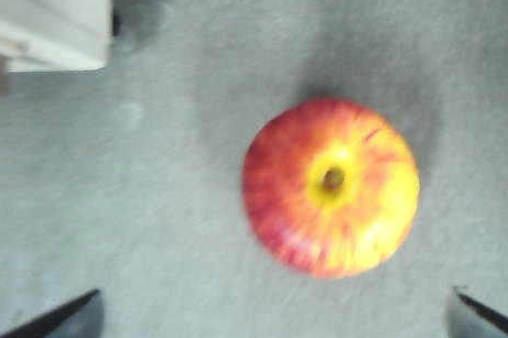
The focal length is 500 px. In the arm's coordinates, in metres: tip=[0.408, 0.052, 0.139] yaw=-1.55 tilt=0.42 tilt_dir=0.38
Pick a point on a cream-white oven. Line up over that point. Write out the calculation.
Cream-white oven: at (14, 4)
Going straight down, the gripper lands at: (304, 276)
Offset right in the picture ≈ -0.094 m
Offset up in the picture ≈ 0.093 m
Picture right, in the arm's axes = (cos(yaw), sin(yaw)) = (cos(-1.55), sin(-1.55)) = (0.021, -1.000)
Picture up, in the arm's axes = (-sin(yaw), cos(yaw)) = (1.000, 0.021)
Move = offset right × picture right + offset up × picture up = -0.094 × (0.021, -1.000) + 0.093 × (1.000, 0.021) = (0.091, 0.096) m
Target = tip + move = (0.408, 0.052) + (0.091, 0.096) = (0.499, 0.148) m
Distance to move = √(0.091² + 0.096²) = 0.132 m
Lined up before moving (within 0.02 m)? 0.132 ≥ 0.02, so no
